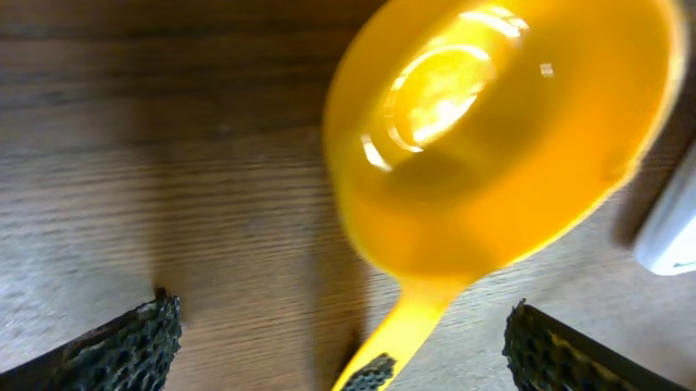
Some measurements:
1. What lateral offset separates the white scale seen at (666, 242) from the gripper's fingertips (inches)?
right 4.7
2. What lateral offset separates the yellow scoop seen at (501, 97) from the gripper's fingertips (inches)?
right 1.5
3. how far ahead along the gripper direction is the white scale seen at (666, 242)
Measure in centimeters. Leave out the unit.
4.0
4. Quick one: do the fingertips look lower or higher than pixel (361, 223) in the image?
lower
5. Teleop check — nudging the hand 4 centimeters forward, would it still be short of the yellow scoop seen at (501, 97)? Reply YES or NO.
NO
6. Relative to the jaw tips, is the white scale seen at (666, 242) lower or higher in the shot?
higher
